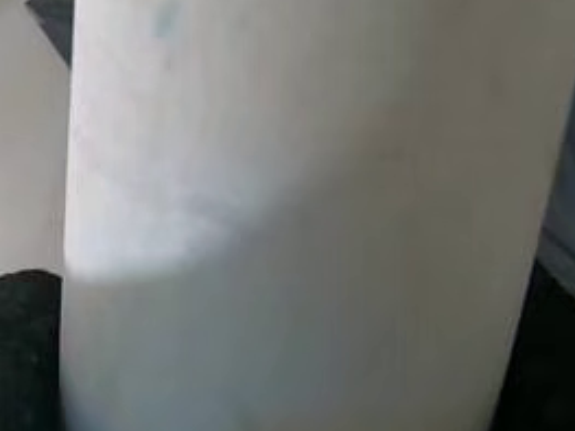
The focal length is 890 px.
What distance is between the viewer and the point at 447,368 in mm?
64

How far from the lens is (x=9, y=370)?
2.64 inches

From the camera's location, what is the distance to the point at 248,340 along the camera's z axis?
61mm

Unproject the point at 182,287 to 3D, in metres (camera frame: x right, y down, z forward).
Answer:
(-0.007, 0.005, 0.061)

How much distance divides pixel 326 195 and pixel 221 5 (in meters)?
0.014

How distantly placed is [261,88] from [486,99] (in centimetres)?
1.4

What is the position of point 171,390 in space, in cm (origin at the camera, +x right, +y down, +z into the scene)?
(-0.8, 1.2, 6.3)

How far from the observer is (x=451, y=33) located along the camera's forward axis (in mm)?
57

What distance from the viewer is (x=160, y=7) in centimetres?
5.8

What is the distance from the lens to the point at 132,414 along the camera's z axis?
2.54 inches

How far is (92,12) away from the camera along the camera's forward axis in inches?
2.43

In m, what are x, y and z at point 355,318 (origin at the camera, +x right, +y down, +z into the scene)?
(0.004, 0.007, 0.060)

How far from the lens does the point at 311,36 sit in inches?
2.20

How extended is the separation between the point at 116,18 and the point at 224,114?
0.010m

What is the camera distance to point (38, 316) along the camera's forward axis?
7.6 centimetres
